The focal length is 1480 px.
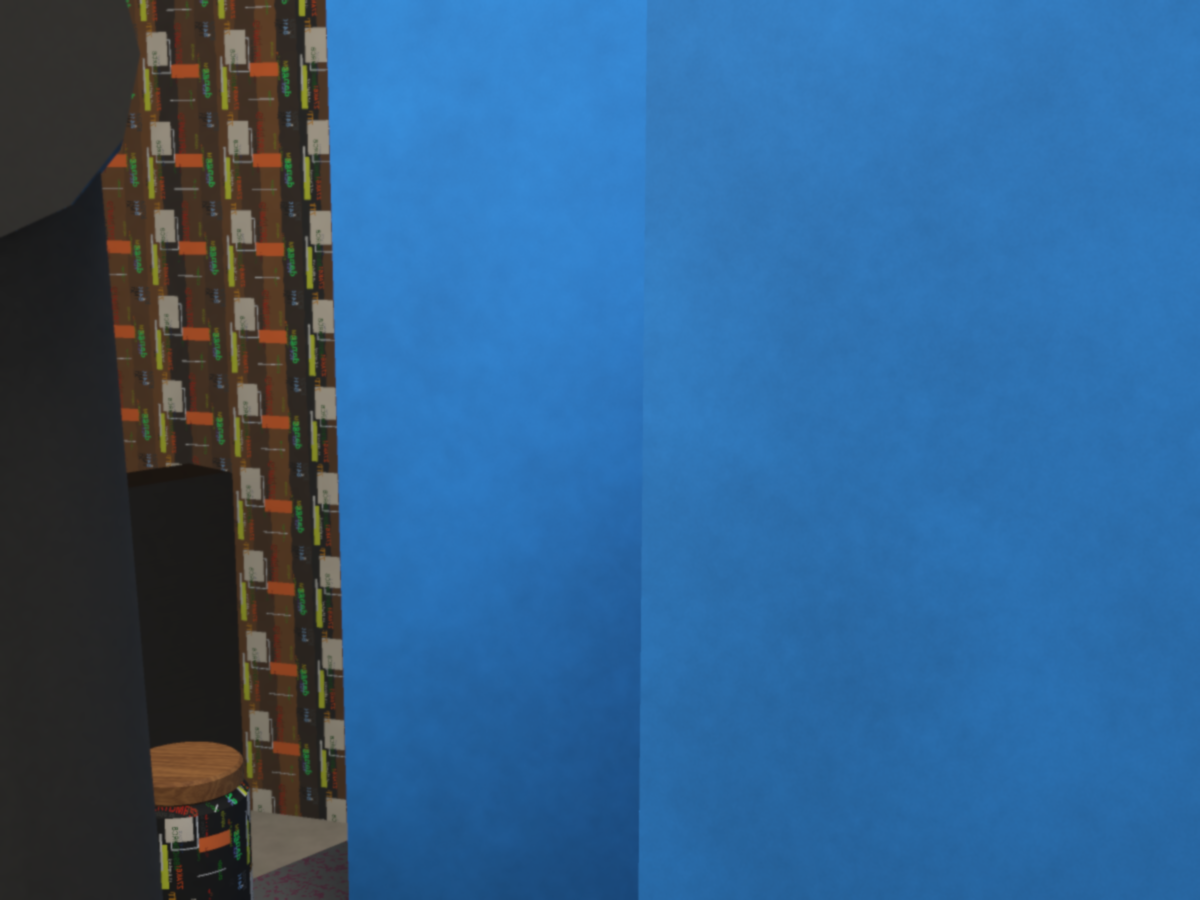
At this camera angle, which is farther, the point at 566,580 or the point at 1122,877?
the point at 566,580

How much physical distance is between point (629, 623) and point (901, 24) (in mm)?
507

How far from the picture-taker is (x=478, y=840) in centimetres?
90.2

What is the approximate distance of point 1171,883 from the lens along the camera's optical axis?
397 millimetres

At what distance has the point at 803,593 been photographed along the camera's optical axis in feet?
1.441

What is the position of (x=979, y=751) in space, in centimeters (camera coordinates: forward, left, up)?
(41.9, -10.7, -8.5)

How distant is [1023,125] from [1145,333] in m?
0.063

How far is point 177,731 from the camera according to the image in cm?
268.1

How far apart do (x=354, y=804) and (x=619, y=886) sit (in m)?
0.172

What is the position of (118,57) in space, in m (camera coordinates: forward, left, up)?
(0.236, 0.076, 0.062)

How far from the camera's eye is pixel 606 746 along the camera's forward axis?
87.1 cm

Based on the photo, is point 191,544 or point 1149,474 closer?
point 1149,474

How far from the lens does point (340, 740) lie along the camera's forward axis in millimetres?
3382

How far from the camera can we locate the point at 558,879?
0.893 metres

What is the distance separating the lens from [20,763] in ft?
0.847

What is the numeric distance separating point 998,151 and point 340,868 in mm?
838
